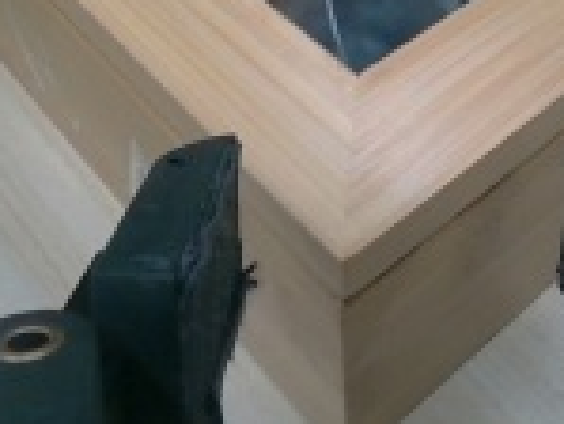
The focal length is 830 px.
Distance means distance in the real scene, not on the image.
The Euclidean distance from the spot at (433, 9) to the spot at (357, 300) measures 8.4 cm.
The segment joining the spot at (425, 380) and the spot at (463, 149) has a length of 7.4 cm.
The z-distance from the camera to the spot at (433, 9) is 17.8 cm.
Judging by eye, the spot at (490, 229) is 14.0 cm from the camera.
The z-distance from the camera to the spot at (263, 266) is 14.1 cm.
